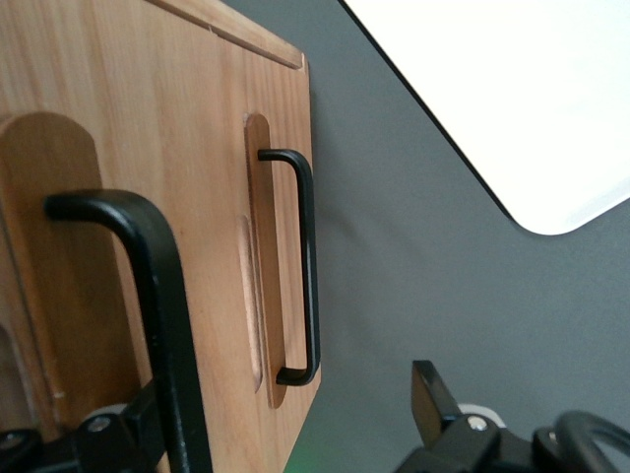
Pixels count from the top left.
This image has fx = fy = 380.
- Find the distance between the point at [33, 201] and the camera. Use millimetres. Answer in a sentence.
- In this image, the depth of the point at [33, 201] is roughly 97 mm.
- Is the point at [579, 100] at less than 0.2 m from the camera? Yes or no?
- No.
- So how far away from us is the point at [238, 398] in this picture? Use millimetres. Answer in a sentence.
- In this image, the depth of the point at [238, 398] is roughly 227 mm.
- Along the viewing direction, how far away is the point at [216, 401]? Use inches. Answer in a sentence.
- The distance from the camera to the point at [216, 401] is 7.9 in.
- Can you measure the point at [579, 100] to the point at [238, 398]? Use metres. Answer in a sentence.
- distance from the point at [579, 100] to the point at [238, 398] is roughly 0.331 m
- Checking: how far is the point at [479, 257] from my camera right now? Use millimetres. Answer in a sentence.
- From the viewpoint of this photo, the point at [479, 257] is 351 mm away.
